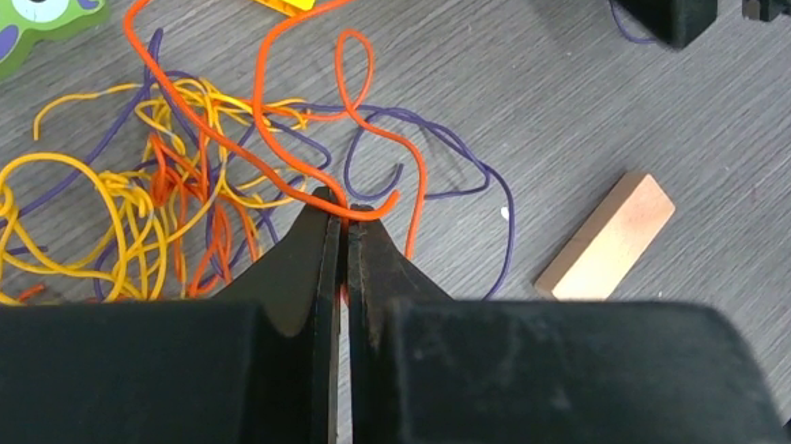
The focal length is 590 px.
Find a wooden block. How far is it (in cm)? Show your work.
Position in the image: (595, 259)
Endpoints: (584, 224), (632, 265)
Span in pixels = √((632 − 584)² + (265 − 224)²) = 63 px
Actual span ≈ 2.8 cm
Distance from the camera = focal length × actual span ÷ span in pixels = 590 × 2.8 ÷ 63 = 26.2 cm
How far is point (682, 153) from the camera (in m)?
0.30
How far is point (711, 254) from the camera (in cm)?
30.0
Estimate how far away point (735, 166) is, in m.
0.31
